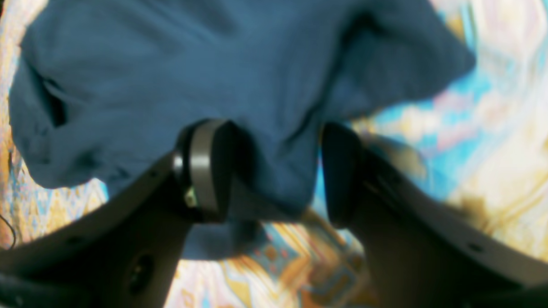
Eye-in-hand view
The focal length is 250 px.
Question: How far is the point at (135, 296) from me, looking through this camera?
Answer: About 0.066 meters.

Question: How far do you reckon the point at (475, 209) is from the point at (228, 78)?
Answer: Around 0.132 meters, point to point.

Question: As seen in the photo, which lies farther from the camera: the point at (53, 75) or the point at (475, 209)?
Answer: The more distant is the point at (53, 75).

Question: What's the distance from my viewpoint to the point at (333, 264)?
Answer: It's 0.129 meters away.

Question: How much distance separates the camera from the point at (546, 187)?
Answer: I'd estimate 0.087 meters.

